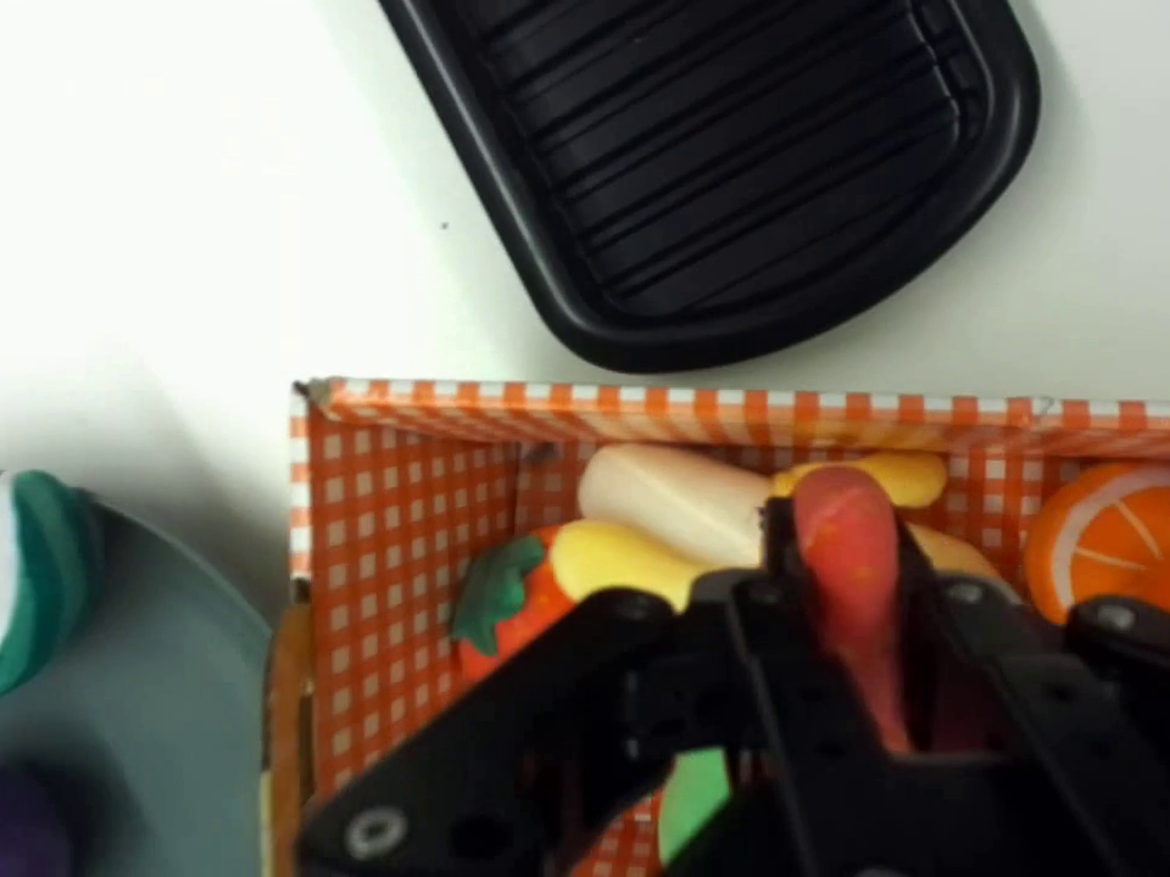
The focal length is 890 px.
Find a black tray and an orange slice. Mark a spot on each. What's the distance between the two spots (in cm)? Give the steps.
Black tray: at (740, 154), depth ≈ 28.1 cm
Orange slice: at (1135, 509), depth ≈ 22.8 cm
Gap across the image ≈ 14.4 cm
Depth gap = 28.1 - 22.8 = 5.3 cm
Distance = sqrt(gap across the image^2 + depth gap^2) = sqrt(14.4^2 + 5.3^2) = 15.3 cm
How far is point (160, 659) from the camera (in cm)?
32.4
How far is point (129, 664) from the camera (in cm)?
32.6
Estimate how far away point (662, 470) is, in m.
0.253
